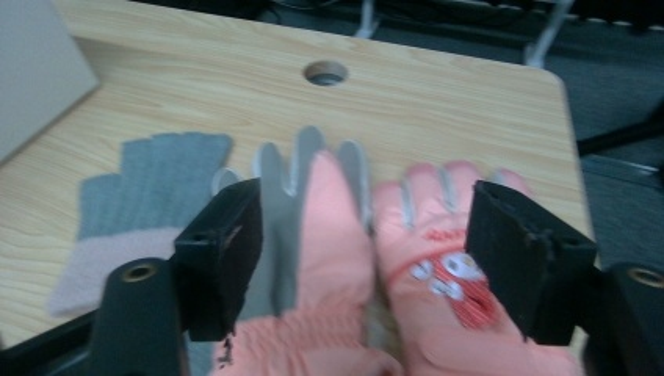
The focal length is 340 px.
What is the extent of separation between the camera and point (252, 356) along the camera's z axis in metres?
0.163

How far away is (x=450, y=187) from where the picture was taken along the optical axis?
23.1 cm

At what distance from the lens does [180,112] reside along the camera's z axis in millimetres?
334

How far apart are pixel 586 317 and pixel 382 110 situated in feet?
0.951

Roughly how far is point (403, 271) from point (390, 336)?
4.3 centimetres

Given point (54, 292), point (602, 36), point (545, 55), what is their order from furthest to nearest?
point (602, 36) > point (545, 55) > point (54, 292)

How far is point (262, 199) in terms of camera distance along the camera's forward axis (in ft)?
0.777

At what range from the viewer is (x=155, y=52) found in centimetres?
40.2

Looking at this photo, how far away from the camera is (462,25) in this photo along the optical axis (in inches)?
66.17

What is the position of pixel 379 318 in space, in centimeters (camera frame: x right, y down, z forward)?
(3.0, 8.3, 21.4)

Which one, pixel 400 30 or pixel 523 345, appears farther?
pixel 400 30

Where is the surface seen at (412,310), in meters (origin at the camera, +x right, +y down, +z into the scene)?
(0.043, 0.066, 0.182)

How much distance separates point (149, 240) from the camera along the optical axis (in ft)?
0.752

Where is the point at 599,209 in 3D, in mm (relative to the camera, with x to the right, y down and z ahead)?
(788, 64, 994)

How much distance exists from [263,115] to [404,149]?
139 mm

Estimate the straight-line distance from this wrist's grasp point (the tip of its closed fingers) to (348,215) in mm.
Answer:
86

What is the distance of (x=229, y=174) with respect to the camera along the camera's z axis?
25.5 cm

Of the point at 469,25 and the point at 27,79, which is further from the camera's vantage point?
the point at 469,25

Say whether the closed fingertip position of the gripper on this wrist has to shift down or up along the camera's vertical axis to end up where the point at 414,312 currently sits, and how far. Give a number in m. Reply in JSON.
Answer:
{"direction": "down", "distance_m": 0.060}

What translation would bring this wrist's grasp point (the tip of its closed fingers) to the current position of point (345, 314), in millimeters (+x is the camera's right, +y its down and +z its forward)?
(-2, 59, 63)

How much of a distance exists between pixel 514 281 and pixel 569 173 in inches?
10.55

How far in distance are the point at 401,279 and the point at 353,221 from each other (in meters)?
0.044

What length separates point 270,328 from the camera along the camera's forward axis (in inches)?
6.80

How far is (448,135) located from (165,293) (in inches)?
11.82

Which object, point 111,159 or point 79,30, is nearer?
point 111,159

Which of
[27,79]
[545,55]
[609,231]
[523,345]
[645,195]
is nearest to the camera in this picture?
[523,345]

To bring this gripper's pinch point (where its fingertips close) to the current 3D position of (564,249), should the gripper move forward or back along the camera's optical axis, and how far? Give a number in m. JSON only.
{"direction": "back", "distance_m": 0.047}
